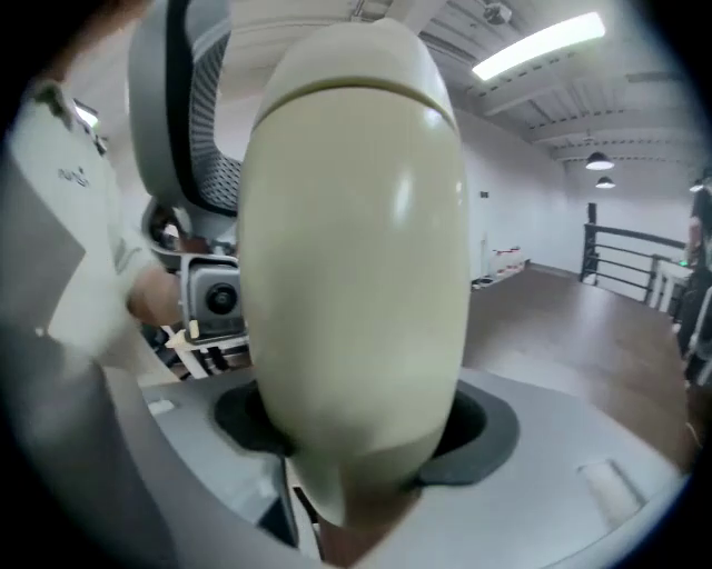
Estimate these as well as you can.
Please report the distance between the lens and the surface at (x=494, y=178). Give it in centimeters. 178.8 cm.
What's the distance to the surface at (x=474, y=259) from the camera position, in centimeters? 203.8 cm.
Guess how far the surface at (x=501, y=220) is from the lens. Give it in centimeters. 199.6 cm.
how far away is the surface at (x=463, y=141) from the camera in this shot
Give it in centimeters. 154.4 cm.
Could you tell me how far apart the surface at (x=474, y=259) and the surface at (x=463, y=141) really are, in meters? 1.572 m.
